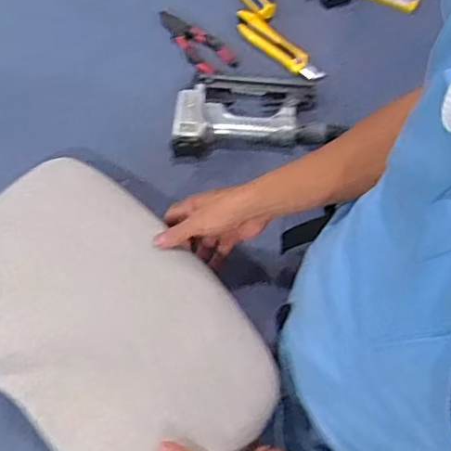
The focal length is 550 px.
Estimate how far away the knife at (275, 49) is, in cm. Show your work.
Opposite edges: (236, 12), (322, 79)
Real span parallel to the image plane ~ 16.4 cm
Span in pixels = sqrt((322 - 236)**2 + (79 - 12)**2) = 109 px
Depth = focal length * real span / span in pixels = 550 * 16.4 / 109 = 82.8 cm
